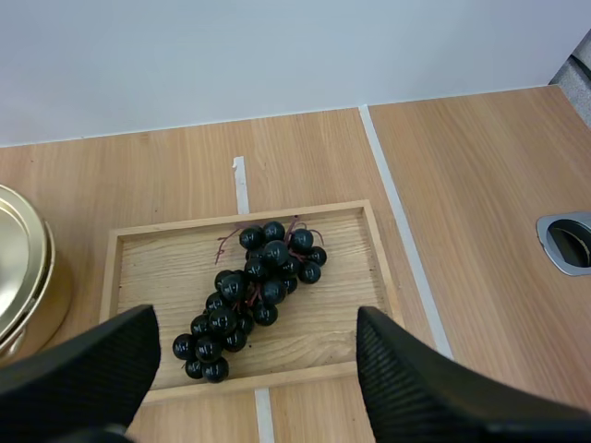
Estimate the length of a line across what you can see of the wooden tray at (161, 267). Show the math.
Real span ≈ 25.8 cm
Opposite edges: (101, 319), (391, 282)
Span in the image = √((391 - 101)² + (319 - 282)²) = 292 px
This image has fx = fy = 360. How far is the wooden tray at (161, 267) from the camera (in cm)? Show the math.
Distance = focal length × real span / span in the image = 360 × 25.8 / 292 = 31.8 cm
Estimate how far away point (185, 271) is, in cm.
34.5
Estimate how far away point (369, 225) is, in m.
0.351
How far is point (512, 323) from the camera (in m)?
0.329
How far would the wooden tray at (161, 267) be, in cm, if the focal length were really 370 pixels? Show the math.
Distance = focal length × real span / span in the image = 370 × 25.8 / 292 = 32.7 cm
